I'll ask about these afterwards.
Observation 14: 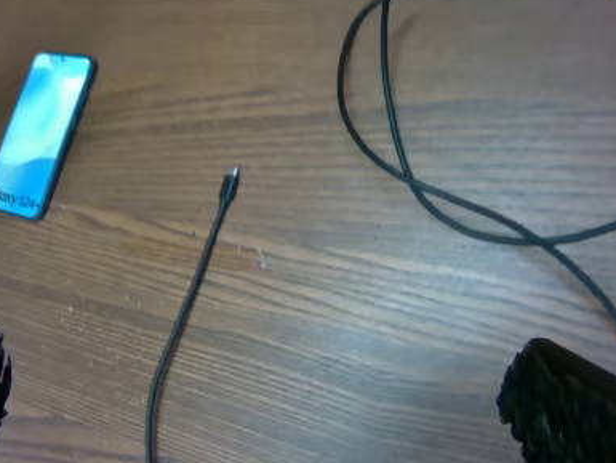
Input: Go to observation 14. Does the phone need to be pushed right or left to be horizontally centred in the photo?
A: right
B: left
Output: A
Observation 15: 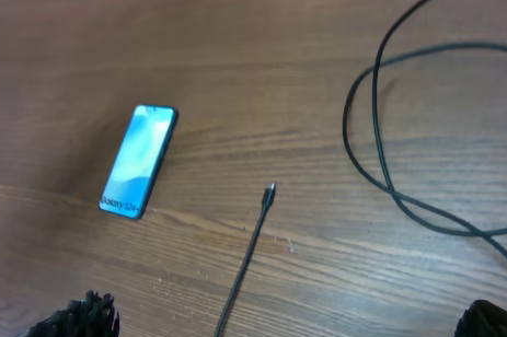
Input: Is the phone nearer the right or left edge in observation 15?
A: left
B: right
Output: A
